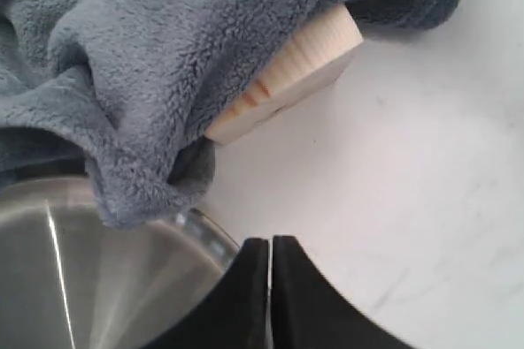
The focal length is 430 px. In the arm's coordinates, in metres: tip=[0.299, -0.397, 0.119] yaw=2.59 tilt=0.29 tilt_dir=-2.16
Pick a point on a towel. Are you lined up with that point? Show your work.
Towel: at (111, 72)
Going straight down, the gripper lands at: (266, 207)
Offset right in the image ≈ -0.060 m
Offset up in the image ≈ 0.065 m
Image right, in the arm's axes = (cos(yaw), sin(yaw)) = (cos(2.59), sin(2.59)) = (-0.852, 0.524)
Image up, in the arm's axes = (-sin(yaw), cos(yaw)) = (-0.524, -0.852)
Move = offset right × image right + offset up × image up = -0.060 × (-0.852, 0.524) + 0.065 × (-0.524, -0.852) = (0.017, -0.087) m
New position = tip + move = (0.299, -0.397) + (0.017, -0.087) = (0.316, -0.484) m
Length of the move = √(0.017² + (-0.087)²) = 0.089 m
Lined up (within 0.02 m)? 0.089 ≥ 0.02, so no
